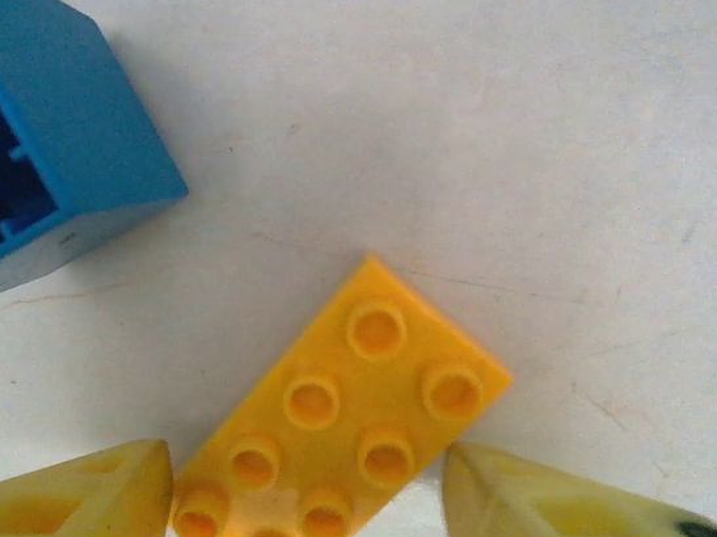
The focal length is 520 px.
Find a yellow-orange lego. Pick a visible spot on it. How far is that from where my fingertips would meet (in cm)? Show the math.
Where the fingertips would meet: pixel (309, 466), depth ≈ 9.4 cm
Yellow-orange lego: pixel (380, 384), depth ≈ 8.4 cm
Ahead = object depth - fingertip depth = 8.4 - 9.4 = -1.0 cm
Right of the fingertips ≈ 1.2 cm
Down from the fingertips ≈ -1.7 cm
Straight-line distance = sqrt(ahead^2 + right^2 + down^2) = sqrt((-1.0)^2 + 1.2^2 + (-1.7)^2) = 2.3 cm
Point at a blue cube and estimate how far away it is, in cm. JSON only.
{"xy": [25, 152], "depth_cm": 4.9}
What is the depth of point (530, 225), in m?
0.087
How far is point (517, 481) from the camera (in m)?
0.076
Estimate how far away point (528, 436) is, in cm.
9.5
